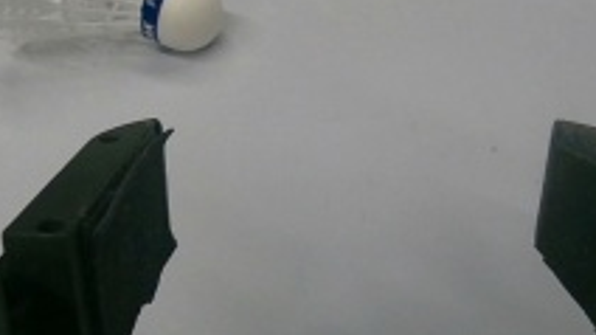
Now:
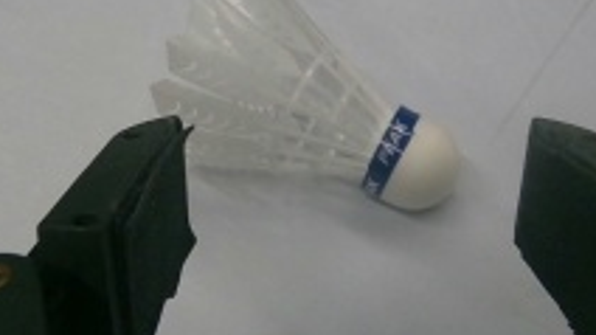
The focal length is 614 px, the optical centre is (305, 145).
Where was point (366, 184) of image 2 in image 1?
[144, 28]
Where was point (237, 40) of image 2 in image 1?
out of view
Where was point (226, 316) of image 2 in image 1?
[35, 146]
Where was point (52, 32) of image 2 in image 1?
out of view
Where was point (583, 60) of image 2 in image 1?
out of view
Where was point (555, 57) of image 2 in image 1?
out of view
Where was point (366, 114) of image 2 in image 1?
out of view
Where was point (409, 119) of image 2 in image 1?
out of view
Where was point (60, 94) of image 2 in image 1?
out of view
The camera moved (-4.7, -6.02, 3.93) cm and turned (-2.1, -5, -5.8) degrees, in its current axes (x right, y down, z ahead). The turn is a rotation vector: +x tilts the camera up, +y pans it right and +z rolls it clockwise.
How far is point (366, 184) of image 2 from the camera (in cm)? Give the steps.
Same point in image 1: (144, 28)
Lens distortion: small
With the camera's turn undone = (144, 28) rotated by (2.1, 5, 5.8) degrees = (213, -6)
Shift in y = -6 - 184 = -190 px
Pixels from centre = -6 - 145 = -151 px
Depth = (focal length * move down - pixels from centre * move ahead) / shift = (614 * (-6.02) - (-151) * 3.93) / (-190) = (-3696.28 - (-593.43)) / (-190) = -3102.85 / (-190) = 16.3 cm
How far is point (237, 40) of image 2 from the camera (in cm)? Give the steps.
Same point in image 1: out of view, so can't triangulate
Estimated depth ~ 15.5 cm
